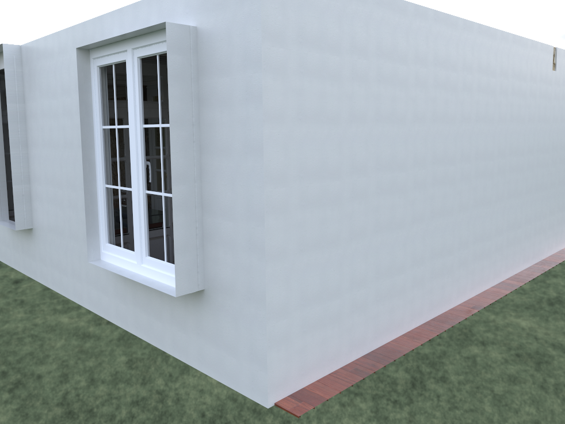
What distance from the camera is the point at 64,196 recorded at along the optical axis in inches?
227

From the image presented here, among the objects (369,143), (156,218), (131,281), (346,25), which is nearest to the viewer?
(346,25)

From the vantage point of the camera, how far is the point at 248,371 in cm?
372

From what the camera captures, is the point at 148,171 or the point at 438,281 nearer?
the point at 438,281

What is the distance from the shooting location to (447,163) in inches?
202

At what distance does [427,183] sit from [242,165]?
2.15 m

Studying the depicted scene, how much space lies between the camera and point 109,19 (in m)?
4.59

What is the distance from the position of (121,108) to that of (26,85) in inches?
59.0

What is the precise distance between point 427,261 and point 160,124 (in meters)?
2.83

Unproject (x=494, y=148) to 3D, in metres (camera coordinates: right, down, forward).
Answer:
(2.45, -0.73, 5.88)

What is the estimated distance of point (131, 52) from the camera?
4110 mm

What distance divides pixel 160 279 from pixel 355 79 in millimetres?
2237

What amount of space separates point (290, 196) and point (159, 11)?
188 cm

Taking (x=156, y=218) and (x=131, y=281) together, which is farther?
(x=156, y=218)

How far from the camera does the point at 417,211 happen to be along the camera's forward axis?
4.79 metres

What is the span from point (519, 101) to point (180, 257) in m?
4.78

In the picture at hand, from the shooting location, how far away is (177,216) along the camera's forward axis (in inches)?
147

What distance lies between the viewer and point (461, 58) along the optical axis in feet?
16.8

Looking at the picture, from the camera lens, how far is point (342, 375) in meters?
4.05

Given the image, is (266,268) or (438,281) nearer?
(266,268)

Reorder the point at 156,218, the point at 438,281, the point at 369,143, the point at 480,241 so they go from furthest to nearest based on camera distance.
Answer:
the point at 156,218 → the point at 480,241 → the point at 438,281 → the point at 369,143

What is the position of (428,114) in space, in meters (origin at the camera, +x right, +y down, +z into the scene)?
(1.38, -0.91, 4.77)

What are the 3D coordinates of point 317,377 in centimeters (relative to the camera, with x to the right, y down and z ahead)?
(27, 126, 397)
